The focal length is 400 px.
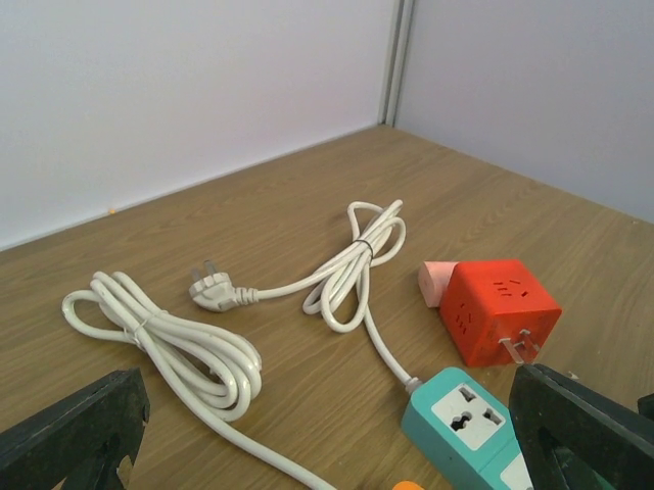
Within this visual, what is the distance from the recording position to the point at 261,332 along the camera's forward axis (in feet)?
1.06

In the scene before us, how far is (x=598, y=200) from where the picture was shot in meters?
0.58

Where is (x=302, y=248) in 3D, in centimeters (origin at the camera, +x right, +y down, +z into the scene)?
(-2.3, -0.1, 41.8)

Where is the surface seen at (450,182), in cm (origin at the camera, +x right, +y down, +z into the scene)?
(17.7, -9.5, 56.7)

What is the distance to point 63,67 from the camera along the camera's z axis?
0.37m

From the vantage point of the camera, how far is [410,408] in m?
0.25

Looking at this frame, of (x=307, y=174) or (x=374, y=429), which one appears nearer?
(x=374, y=429)

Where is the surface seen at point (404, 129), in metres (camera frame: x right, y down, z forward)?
(0.154, -0.235, 0.782)

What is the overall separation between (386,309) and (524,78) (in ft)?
1.51

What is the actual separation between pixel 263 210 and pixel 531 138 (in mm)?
438

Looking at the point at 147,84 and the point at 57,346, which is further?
the point at 147,84

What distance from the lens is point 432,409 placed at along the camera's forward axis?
24.4cm

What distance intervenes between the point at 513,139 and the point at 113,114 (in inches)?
22.40

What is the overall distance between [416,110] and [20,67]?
59.8 centimetres

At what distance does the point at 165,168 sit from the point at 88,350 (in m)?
0.26

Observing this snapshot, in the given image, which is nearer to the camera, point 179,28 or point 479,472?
point 479,472

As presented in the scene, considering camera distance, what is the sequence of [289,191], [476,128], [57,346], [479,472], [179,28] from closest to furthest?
[479,472], [57,346], [179,28], [289,191], [476,128]

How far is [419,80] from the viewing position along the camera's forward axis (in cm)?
71.6

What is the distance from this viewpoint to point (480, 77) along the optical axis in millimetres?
636

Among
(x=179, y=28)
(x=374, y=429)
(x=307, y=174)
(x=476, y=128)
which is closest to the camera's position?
(x=374, y=429)

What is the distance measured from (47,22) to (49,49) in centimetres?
2.1

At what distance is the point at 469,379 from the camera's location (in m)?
0.26

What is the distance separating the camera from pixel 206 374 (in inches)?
11.47
